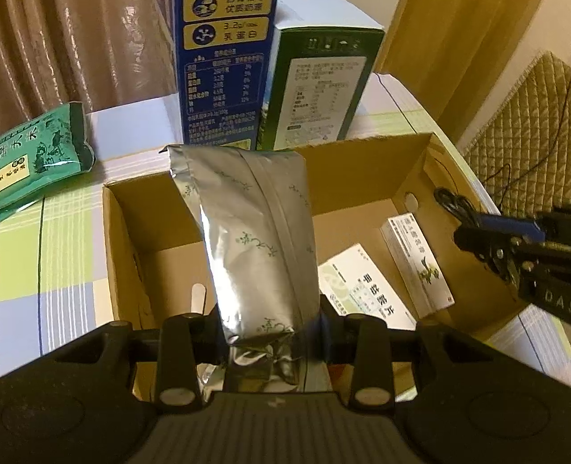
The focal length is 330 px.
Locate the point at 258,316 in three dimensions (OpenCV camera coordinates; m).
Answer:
(-0.009, 0.027, 0.105)

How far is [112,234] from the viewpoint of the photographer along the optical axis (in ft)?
0.714

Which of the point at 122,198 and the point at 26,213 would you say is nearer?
the point at 122,198

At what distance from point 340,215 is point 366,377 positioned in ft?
1.129

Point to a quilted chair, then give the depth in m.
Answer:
(546, 131), 0.629 m

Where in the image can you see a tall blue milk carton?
(224,38)

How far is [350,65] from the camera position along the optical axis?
1.067 feet

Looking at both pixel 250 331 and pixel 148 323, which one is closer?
pixel 250 331

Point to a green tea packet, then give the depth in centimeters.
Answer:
[26, 167], 30.9 centimeters

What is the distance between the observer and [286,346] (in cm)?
10.6

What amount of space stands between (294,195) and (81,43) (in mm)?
1243

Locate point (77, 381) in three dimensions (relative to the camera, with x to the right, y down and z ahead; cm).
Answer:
(-4.5, 3.3, 5.7)

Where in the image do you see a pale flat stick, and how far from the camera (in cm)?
[198, 297], 32.3 cm

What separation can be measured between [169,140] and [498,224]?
15.81 inches

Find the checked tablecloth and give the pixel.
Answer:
(10, 270)

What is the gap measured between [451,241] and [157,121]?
420 mm

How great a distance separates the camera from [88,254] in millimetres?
328

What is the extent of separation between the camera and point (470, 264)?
0.317m

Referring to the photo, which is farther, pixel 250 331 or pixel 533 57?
pixel 533 57

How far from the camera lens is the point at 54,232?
33.1 cm

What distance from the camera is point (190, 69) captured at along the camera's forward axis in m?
0.266

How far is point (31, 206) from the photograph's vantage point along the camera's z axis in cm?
33.9

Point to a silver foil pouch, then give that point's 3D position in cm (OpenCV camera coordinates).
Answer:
(254, 230), at (-1.1, -0.1, 11.3)
